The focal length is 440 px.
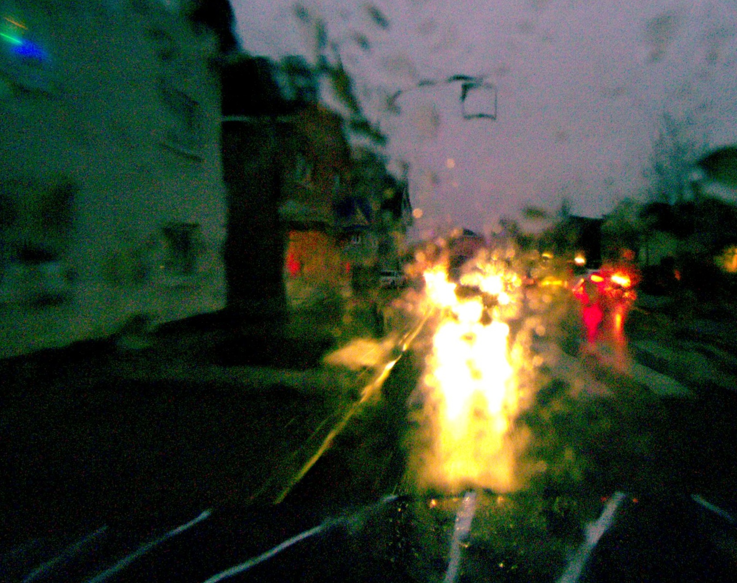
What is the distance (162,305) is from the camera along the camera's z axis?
31.8 feet

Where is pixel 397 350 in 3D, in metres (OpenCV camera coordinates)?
(0.72, 1.21, 9.19)

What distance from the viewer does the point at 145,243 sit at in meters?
9.13

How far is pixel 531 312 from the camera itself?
50.5 feet

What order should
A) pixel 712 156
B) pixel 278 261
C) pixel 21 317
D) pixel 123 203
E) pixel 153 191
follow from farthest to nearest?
1. pixel 278 261
2. pixel 712 156
3. pixel 153 191
4. pixel 123 203
5. pixel 21 317

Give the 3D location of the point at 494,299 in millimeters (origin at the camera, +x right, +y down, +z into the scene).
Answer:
(4579, 284, 15027)

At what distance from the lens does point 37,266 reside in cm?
733

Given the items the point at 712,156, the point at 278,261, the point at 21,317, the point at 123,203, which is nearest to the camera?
the point at 21,317

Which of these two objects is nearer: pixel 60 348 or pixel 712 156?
pixel 60 348

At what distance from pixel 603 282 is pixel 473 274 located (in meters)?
8.51

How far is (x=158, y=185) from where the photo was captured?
31.2 ft

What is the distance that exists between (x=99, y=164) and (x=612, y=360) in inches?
358

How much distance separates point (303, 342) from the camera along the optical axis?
10.2 metres

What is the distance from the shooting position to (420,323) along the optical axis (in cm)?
1344

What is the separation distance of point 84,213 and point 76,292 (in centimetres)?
118

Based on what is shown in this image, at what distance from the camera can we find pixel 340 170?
73.2ft

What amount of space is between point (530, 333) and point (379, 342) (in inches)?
153

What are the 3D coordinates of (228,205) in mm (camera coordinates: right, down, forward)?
(-4431, -2967, 16541)

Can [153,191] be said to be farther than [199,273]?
No

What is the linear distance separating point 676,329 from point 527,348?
5.26 meters

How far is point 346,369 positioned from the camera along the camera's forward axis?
7711 mm

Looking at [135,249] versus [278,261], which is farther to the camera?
[278,261]

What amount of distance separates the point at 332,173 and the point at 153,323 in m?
13.3
